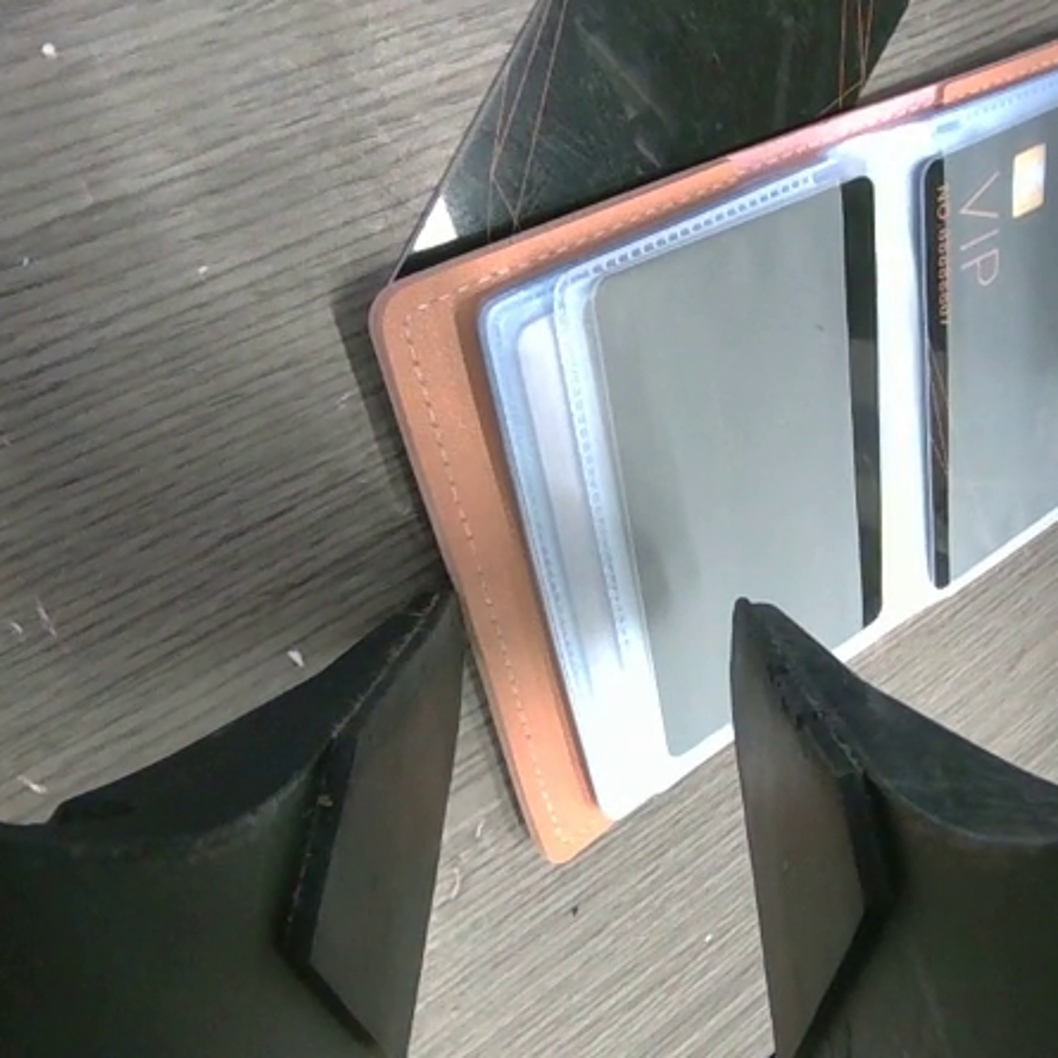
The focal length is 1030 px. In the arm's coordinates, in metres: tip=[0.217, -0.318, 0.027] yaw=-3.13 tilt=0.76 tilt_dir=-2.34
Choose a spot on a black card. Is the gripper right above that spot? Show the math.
Black card: pixel (709, 24)
Spot straight below the gripper: (567, 603)
Error right in the image ≈ 0.026 m
Error up in the image ≈ 0.081 m
Image right, in the arm's axes = (cos(yaw), sin(yaw)) = (cos(-3.13), sin(-3.13)) = (-1.000, -0.012)
Image up, in the arm's axes = (-sin(yaw), cos(yaw)) = (0.012, -1.000)
Move = error right × image right + error up × image up = 0.026 × (-1.000, -0.012) + 0.081 × (0.012, -1.000) = (-0.025, -0.081) m
Goal = tip + move = (0.217, -0.318) + (-0.025, -0.081) = (0.192, -0.399) m
Length of the move = √((-0.025)² + (-0.081)²) = 0.085 m
Lined up (within 0.02 m)? 0.085 ≥ 0.02, so no
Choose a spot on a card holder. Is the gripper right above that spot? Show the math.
Card holder: pixel (493, 334)
Spot straight below the gripper: (567, 603)
Error right in the image ≈ -0.012 m
Error up in the image ≈ 0.042 m
Image right, in the arm's axes = (cos(yaw), sin(yaw)) = (cos(-3.13), sin(-3.13)) = (-1.000, -0.012)
Image up, in the arm's axes = (-sin(yaw), cos(yaw)) = (0.012, -1.000)
Move = error right × image right + error up × image up = -0.012 × (-1.000, -0.012) + 0.042 × (0.012, -1.000) = (0.013, -0.042) m
Goal = tip + move = (0.217, -0.318) + (0.013, -0.042) = (0.230, -0.360) m
Length of the move = √(0.013² + (-0.042)²) = 0.044 m
Lined up (within 0.02 m)? 0.044 ≥ 0.02, so no
